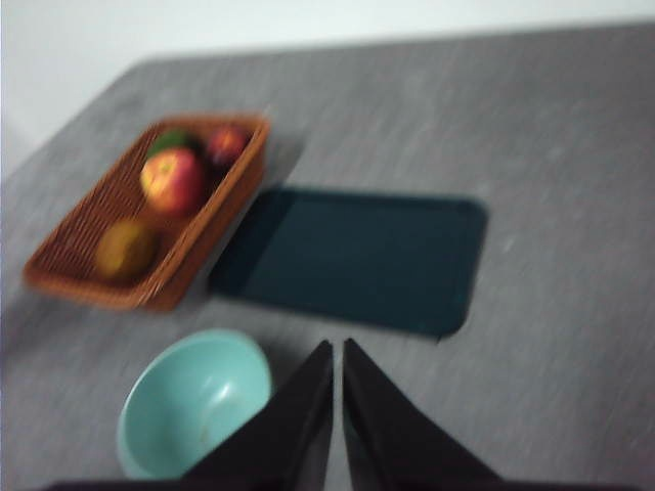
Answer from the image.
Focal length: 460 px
Question: Please tell me the depth of point <585, 116> as seen from the camera. Tell me briefly.
Answer: 19.7 inches or so.

Question: If I drew a straight line from point <8, 317> to the bowl @ <192, 402>, how long would it be? Tell me briefly.
Answer: Around 12.2 inches, point to point.

Question: Can you tell if the bowl @ <192, 402> is more than 9 inches away from the camera?
Answer: Yep.

Question: Point <508, 101> and point <159, 83>: which of them is farther from the lens? Tell me briefly.
Answer: Point <159, 83> is the farther one.

Question: What's the camera depth reading for point <8, 317>? Tell me briefly.
Answer: Looks like 21.5 inches.

Question: Could you estimate how much farther point <463, 33> is from the camera than point <500, 208>? Tell me briefly.
Answer: Around 9.0 inches deeper.

Question: what is distance of point <315, 266> to the camera
Tell me briefly.
Answer: Looks like 18.3 inches.

Question: What distance separates point <585, 116> from point <463, 33>? Tell me briefly.
Answer: About 10.3 inches.

